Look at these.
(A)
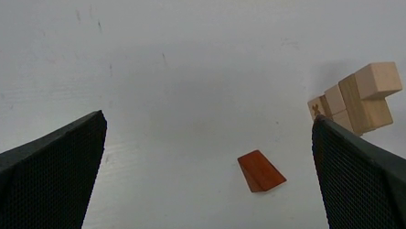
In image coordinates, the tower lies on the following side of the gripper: right.
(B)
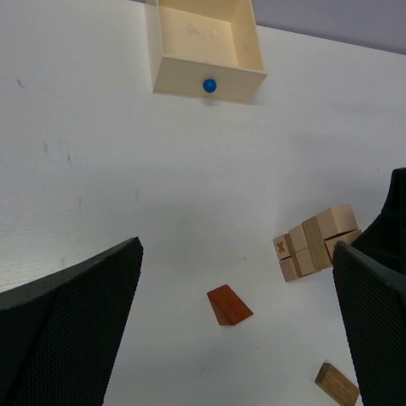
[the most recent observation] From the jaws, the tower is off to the right as seen in the photo.
